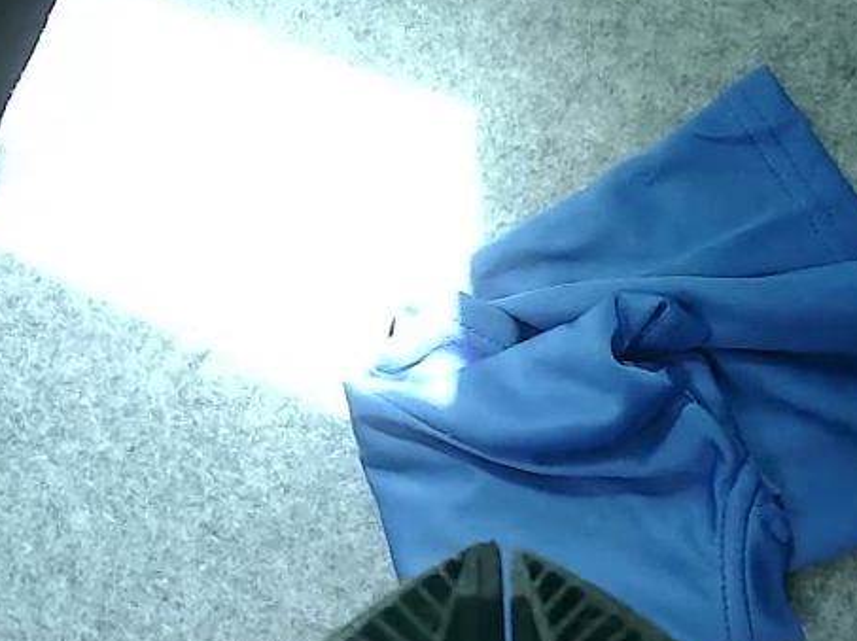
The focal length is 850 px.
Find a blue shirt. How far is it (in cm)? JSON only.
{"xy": [702, 428], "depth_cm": 27.0}
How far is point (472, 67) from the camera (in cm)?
32.6
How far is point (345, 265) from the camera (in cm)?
32.9
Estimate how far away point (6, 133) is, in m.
0.36
